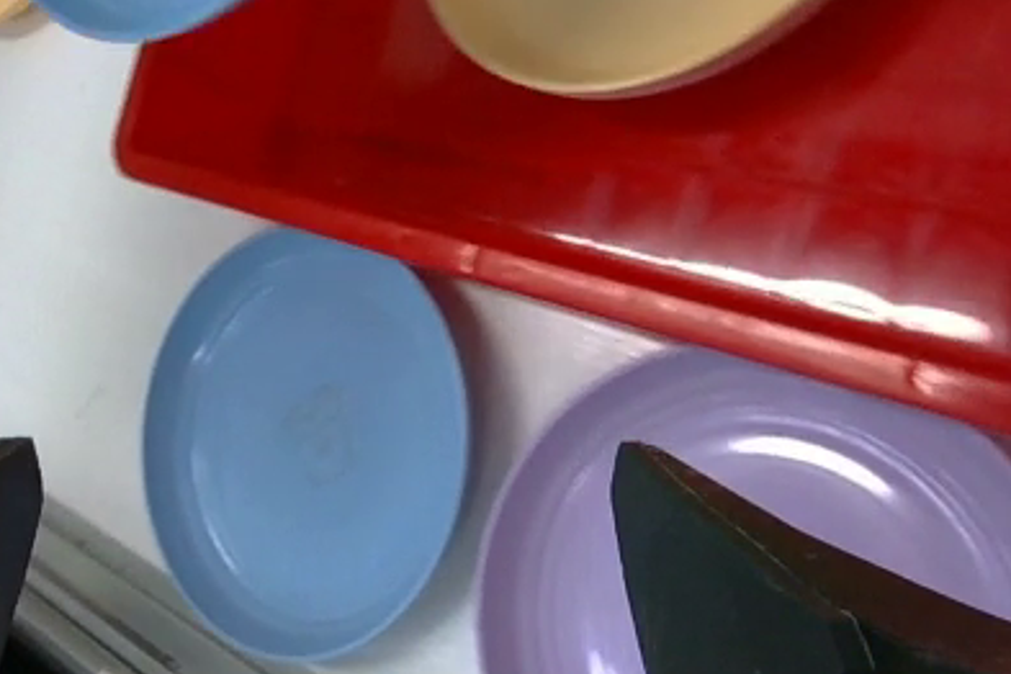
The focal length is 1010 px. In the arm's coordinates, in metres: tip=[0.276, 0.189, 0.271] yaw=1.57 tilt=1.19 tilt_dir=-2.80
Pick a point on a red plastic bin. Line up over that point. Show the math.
Red plastic bin: pixel (899, 207)
Where the gripper would land: (822, 504)
Error right in the picture ~ 0.033 m
Error up in the picture ~ 0.097 m
Picture right, in the arm's axes = (cos(yaw), sin(yaw)) = (cos(1.57), sin(1.57)) = (0.001, 1.000)
Picture up, in the arm's axes = (-sin(yaw), cos(yaw)) = (-1.000, 0.001)
Move = error right * picture right + error up * picture up = 0.033 * (0.001, 1.000) + 0.097 * (-1.000, 0.001) = (-0.097, 0.033) m
Goal = tip + move = (0.276, 0.189) + (-0.097, 0.033) = (0.179, 0.222) m
Distance to move = sqrt((-0.097)**2 + 0.033**2) = 0.102 m
Lined up to begin with (within 0.02 m)? 0.102 >= 0.02, so no
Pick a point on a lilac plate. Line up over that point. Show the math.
Lilac plate: pixel (899, 484)
Where the gripper would land: (822, 504)
Error right in the picture ~ 0.024 m
Error up in the picture ~ 0.006 m
Picture right, in the arm's axes = (cos(yaw), sin(yaw)) = (cos(1.57), sin(1.57)) = (0.001, 1.000)
Picture up, in the arm's axes = (-sin(yaw), cos(yaw)) = (-1.000, 0.001)
Move = error right * picture right + error up * picture up = 0.024 * (0.001, 1.000) + 0.006 * (-1.000, 0.001) = (-0.006, 0.024) m
Goal = tip + move = (0.276, 0.189) + (-0.006, 0.024) = (0.270, 0.213) m
Distance to move = sqrt((-0.006)**2 + 0.024**2) = 0.025 m
Lined up to begin with (within 0.02 m)? 0.025 >= 0.02, so no
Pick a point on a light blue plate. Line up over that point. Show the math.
Light blue plate: pixel (304, 425)
Where the gripper would land: (822, 504)
Error right in the picture ~ -0.232 m
Error up in the picture ~ 0.041 m
Picture right, in the arm's axes = (cos(yaw), sin(yaw)) = (cos(1.57), sin(1.57)) = (0.001, 1.000)
Picture up, in the arm's axes = (-sin(yaw), cos(yaw)) = (-1.000, 0.001)
Move = error right * picture right + error up * picture up = -0.232 * (0.001, 1.000) + 0.041 * (-1.000, 0.001) = (-0.041, -0.232) m
Goal = tip + move = (0.276, 0.189) + (-0.041, -0.232) = (0.235, -0.043) m
Distance to move = sqrt((-0.041)**2 + (-0.232)**2) = 0.236 m
Lined up to begin with (within 0.02 m)? 0.236 >= 0.02, so no
